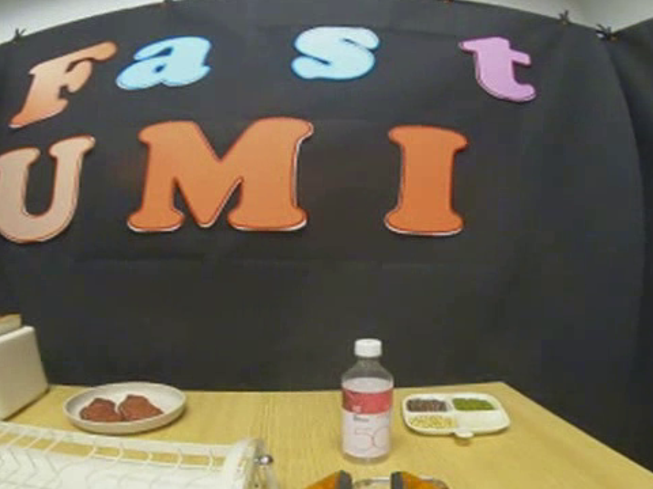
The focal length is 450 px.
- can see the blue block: No.
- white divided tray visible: Yes.
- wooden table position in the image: <563, 484>
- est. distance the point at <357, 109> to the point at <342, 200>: 22 cm.
